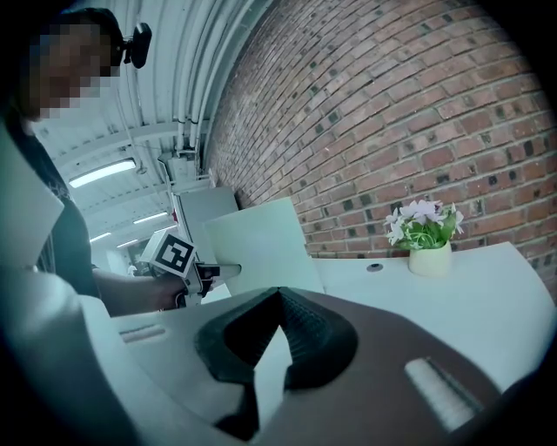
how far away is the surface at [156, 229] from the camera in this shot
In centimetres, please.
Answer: 368.6
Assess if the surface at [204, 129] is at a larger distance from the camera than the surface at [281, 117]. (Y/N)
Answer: Y
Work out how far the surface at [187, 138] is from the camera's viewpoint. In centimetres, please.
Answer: 157.9
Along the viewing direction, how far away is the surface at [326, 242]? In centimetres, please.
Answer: 64.5
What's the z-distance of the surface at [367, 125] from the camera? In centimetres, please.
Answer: 34.8
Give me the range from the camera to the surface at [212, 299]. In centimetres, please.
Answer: 59.0
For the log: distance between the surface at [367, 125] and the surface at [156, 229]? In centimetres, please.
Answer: 570.6
